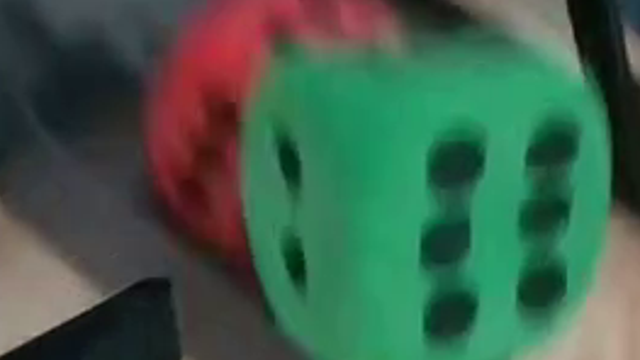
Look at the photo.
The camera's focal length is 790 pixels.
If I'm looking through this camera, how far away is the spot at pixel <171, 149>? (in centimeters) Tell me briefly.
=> The depth of the spot at pixel <171, 149> is 27.5 cm.
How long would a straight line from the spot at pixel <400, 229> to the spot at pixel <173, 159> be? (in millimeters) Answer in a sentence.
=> The estimated distance from the spot at pixel <173, 159> to the spot at pixel <400, 229> is 117 mm.
